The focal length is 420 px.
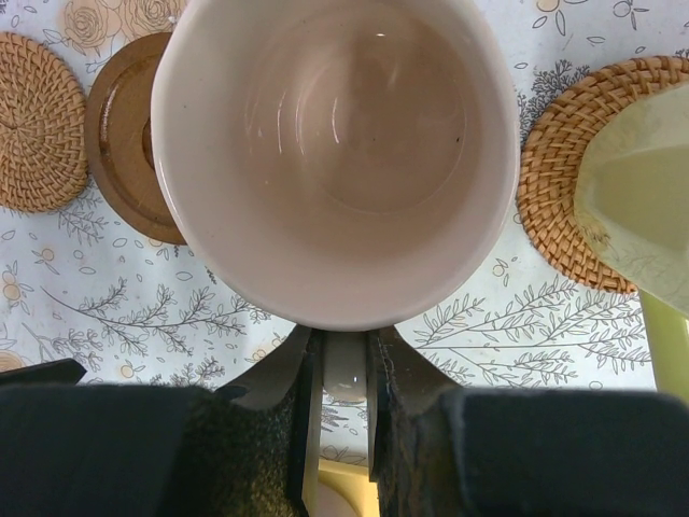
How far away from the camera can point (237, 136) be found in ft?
0.420

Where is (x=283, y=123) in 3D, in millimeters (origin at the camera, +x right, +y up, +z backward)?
(-23, 50, -151)

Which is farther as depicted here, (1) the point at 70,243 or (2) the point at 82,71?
(1) the point at 70,243

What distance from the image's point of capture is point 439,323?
23.0 centimetres

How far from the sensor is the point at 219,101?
0.115 m

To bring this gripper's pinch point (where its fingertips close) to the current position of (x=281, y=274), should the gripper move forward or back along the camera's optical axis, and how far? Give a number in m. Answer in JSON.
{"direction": "back", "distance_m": 0.026}

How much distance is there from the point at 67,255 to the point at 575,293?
0.297 m

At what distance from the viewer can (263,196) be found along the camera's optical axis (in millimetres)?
139

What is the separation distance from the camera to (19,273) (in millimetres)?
271

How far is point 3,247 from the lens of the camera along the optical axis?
0.882ft

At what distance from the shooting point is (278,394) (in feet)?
0.240

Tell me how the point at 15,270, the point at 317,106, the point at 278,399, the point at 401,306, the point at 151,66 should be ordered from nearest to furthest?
the point at 278,399, the point at 401,306, the point at 317,106, the point at 151,66, the point at 15,270

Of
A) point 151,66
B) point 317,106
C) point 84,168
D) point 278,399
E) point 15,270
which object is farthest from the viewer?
point 15,270

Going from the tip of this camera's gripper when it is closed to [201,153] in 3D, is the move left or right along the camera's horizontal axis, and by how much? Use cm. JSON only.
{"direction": "left", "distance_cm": 3.9}

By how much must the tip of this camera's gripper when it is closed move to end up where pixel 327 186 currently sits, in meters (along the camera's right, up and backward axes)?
(-0.008, 0.049, -0.020)

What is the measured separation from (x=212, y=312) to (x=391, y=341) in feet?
0.571

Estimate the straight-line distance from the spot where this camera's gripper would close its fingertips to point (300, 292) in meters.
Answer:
0.034

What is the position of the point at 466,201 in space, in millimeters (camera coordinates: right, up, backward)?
(33, 17, -117)

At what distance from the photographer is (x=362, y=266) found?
0.434 feet

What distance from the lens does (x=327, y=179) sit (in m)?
0.169

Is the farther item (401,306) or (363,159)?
(363,159)

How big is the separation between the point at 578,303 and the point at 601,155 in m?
0.089

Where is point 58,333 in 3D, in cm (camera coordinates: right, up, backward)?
(-19.2, -4.6, -27.7)

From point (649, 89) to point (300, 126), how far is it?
0.154 m

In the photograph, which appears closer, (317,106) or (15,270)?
(317,106)

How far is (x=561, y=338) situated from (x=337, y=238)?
0.477 feet

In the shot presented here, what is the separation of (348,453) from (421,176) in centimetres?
18.2
